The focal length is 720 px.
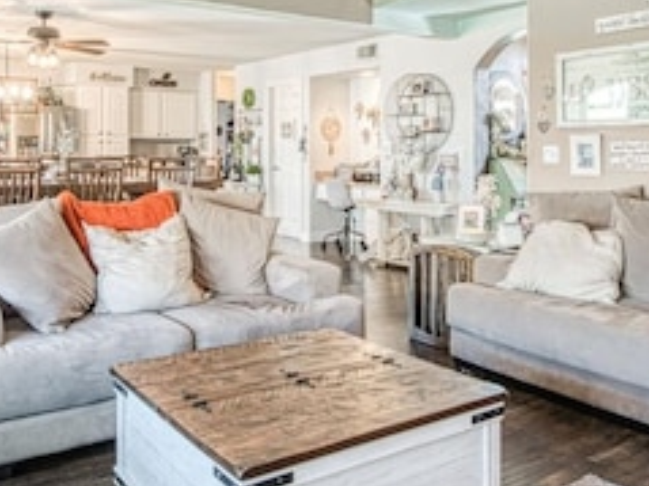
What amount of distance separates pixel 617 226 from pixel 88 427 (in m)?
2.62

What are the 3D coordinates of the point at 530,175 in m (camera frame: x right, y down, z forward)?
(1.33, -0.47, 4.69)

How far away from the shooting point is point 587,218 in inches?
153

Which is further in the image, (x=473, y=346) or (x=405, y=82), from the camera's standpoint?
(x=405, y=82)

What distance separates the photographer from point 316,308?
11.5 feet

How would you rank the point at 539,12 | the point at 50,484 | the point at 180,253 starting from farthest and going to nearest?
the point at 539,12 > the point at 180,253 > the point at 50,484

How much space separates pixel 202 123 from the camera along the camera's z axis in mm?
11004

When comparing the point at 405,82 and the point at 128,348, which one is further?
the point at 405,82

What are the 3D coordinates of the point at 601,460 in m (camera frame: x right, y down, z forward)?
(1.04, 0.79, 2.88)

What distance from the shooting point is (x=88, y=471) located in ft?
9.06

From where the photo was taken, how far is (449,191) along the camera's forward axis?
21.5 ft

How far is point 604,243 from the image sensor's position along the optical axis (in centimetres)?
360

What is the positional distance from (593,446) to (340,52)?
5600mm

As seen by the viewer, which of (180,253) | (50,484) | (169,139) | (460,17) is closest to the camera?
(50,484)

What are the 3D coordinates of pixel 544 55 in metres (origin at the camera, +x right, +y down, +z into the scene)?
(1.37, -1.19, 4.42)

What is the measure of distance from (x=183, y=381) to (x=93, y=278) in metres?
1.14

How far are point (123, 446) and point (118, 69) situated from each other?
8.31 meters

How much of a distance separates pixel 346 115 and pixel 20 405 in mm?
6657

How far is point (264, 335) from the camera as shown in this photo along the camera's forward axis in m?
3.28

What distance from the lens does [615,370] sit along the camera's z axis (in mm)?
3084

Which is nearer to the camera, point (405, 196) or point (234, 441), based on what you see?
point (234, 441)

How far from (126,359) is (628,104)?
2986 millimetres

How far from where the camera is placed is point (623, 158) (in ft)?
13.6
